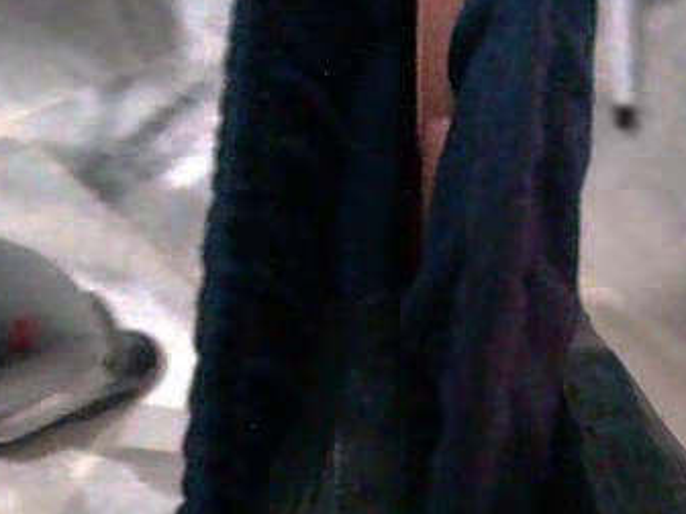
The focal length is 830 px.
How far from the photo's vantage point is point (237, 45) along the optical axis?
4.04 inches

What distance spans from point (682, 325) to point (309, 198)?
3.163 feet

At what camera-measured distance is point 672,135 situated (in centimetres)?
101.1

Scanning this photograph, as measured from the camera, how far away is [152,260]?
838mm

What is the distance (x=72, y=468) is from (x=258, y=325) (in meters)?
0.751

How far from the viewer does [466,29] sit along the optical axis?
0.078 meters

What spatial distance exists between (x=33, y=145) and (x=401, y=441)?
0.847 metres

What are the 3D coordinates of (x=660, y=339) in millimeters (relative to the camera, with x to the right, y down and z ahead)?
(380, 99, 956)

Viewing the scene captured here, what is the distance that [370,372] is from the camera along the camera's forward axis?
69 millimetres

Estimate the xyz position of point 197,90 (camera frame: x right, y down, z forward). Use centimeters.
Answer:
(-15.2, -17.4, 89.1)

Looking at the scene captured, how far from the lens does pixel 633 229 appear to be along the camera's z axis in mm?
975

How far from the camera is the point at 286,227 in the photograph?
3.85 inches

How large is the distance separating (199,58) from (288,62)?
32.70 inches

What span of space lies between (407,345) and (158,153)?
2.712 ft

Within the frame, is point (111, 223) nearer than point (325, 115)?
No

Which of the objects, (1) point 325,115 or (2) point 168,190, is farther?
(2) point 168,190

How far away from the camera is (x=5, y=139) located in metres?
0.835

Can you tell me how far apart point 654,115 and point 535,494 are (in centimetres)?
103.9

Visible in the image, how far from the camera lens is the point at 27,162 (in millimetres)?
836

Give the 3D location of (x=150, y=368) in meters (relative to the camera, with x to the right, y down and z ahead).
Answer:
(-0.187, 0.110, 0.810)
